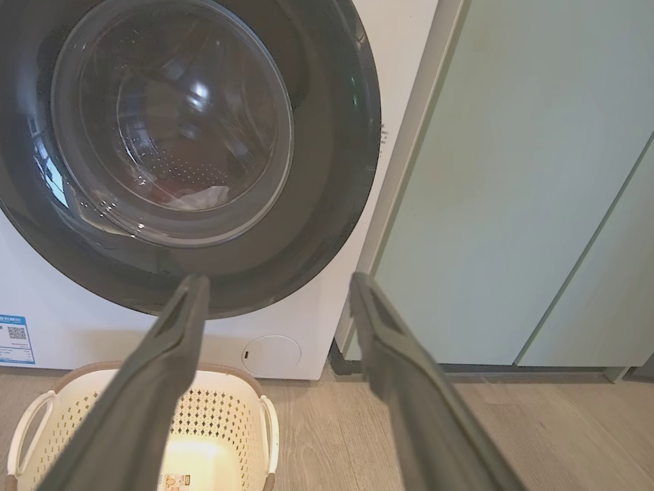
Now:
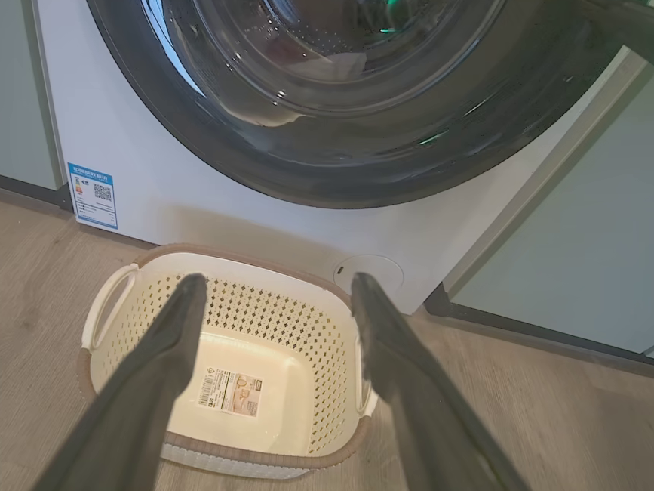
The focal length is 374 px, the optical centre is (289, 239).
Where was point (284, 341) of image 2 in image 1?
[207, 431]
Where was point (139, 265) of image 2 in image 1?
[56, 391]
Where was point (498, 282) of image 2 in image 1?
hidden
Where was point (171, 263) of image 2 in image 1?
[87, 383]
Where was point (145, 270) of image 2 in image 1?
[62, 394]
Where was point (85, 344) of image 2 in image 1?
[11, 470]
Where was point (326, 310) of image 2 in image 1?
[235, 392]
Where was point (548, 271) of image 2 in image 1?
[408, 316]
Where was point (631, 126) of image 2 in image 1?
[413, 203]
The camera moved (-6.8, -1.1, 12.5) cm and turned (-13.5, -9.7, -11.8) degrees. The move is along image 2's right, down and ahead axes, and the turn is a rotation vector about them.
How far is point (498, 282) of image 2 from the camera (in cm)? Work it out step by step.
Same point in image 1: hidden, so can't triangulate
Depth by eye ≈ 58.7 cm
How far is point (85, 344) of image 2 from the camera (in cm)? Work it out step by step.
Same point in image 1: (11, 470)
Lens distortion: too large to triangulate
Depth by eye ≈ 35.8 cm
